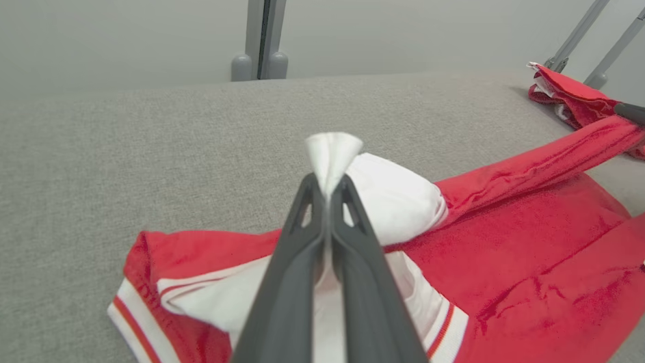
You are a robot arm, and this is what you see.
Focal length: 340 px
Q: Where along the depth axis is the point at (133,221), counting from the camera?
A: Maybe 222 millimeters.
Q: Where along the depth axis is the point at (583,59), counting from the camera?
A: Maybe 1108 millimeters.
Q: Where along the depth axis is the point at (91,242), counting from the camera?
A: Maybe 207 millimeters.
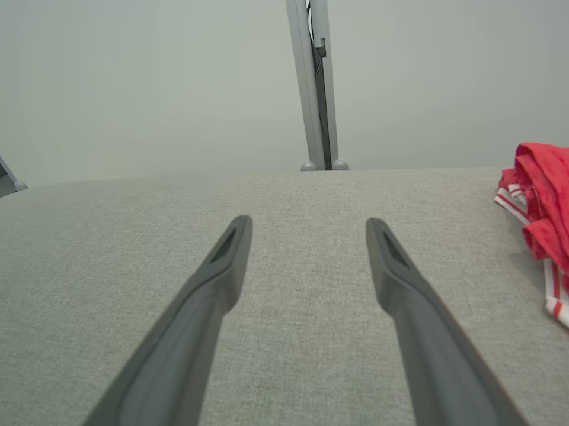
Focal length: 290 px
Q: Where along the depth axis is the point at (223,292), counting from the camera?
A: Maybe 80 millimeters.
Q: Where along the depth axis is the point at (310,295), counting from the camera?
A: Maybe 205 millimeters.
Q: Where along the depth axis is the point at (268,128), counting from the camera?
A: Maybe 679 millimeters.
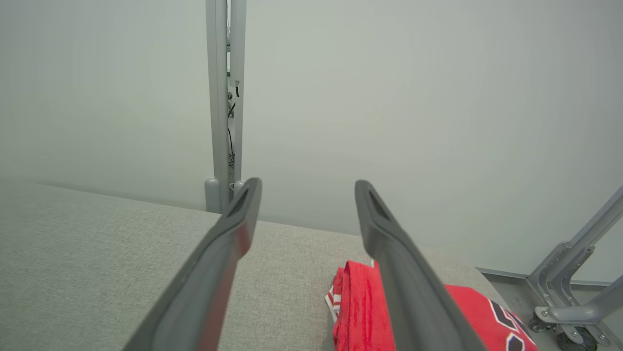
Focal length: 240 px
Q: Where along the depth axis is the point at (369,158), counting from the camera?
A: Maybe 594 millimeters.
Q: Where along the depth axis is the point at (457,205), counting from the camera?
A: Maybe 657 millimeters.
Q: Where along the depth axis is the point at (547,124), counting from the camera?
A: Maybe 539 millimeters.
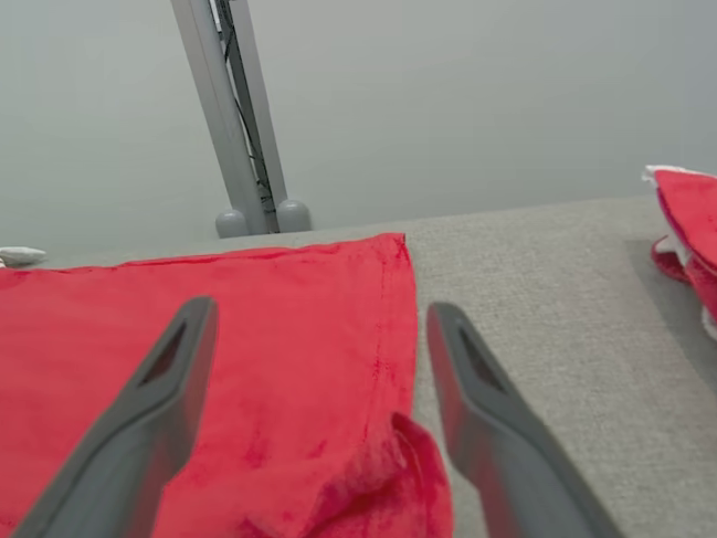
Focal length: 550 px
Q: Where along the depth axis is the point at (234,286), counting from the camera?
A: Maybe 295 millimeters.
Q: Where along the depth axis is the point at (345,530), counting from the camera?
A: Maybe 155 millimeters.
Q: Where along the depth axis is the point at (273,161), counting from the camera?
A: Maybe 632 millimeters.
